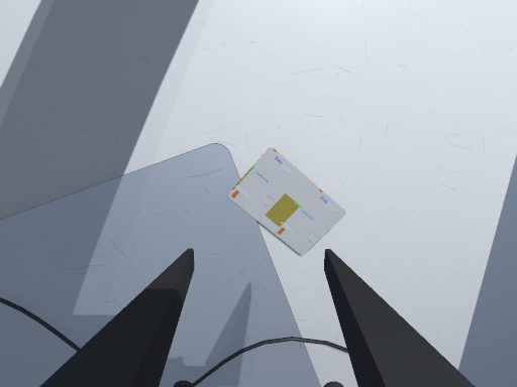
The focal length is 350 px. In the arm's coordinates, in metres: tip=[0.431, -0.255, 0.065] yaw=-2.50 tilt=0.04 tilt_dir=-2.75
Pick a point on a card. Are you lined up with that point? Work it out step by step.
Card: at (286, 202)
Where the gripper would land: (254, 186)
Gap right in the picture ≈ 0.026 m
Gap up in the picture ≈ -0.013 m
Picture right, in the arm's axes = (cos(yaw), sin(yaw)) = (cos(-2.50), sin(-2.50)) = (-0.801, -0.598)
Picture up, in the arm's axes = (-sin(yaw), cos(yaw)) = (0.598, -0.801)
Move = gap right · picture right + gap up · picture up = 0.026 · (-0.801, -0.598) + (-0.013) · (0.598, -0.801) = (-0.029, -0.005) m
New position = tip + move = (0.431, -0.255) + (-0.029, -0.005) = (0.402, -0.260) m
Distance to move = √((-0.029)² + (-0.005)²) = 0.029 m
Lined up (within 0.02 m)? 0.029 ≥ 0.02, so no
